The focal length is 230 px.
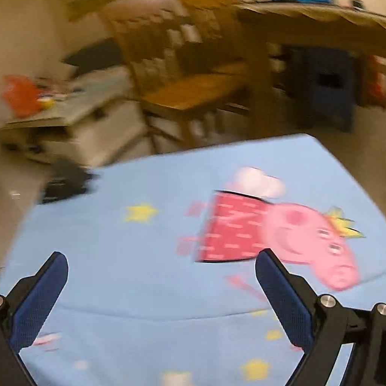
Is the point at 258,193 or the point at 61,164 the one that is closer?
the point at 258,193

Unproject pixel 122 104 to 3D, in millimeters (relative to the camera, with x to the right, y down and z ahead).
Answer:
(-477, -617, 1473)

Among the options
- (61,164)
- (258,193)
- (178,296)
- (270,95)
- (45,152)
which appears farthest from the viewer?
(45,152)

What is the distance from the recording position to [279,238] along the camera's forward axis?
284mm

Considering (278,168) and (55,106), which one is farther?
(55,106)

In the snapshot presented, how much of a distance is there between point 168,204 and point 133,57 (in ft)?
3.00

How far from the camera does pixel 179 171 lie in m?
0.43

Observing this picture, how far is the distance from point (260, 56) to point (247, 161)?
54.9cm

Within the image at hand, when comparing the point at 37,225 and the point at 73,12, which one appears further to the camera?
the point at 73,12

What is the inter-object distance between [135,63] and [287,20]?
2.373 ft

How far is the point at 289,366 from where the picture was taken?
0.522 ft

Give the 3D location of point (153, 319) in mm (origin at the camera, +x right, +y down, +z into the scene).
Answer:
(-40, 143, 231)

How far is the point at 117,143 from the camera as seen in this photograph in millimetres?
1472

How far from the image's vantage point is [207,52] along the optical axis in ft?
3.84

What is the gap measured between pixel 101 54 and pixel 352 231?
313.3 centimetres

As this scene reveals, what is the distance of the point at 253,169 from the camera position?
39.3 cm

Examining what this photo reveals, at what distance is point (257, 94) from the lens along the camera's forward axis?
2.691ft

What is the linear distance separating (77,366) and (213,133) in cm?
144.7

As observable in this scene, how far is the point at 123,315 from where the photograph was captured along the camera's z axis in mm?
237

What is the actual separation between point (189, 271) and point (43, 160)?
186.7 centimetres

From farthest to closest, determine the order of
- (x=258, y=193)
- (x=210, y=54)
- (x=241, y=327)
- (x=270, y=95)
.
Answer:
(x=210, y=54), (x=270, y=95), (x=258, y=193), (x=241, y=327)

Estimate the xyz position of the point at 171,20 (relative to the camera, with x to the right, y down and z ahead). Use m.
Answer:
(-0.080, -0.921, 0.986)

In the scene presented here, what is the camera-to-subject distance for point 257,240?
0.29 meters
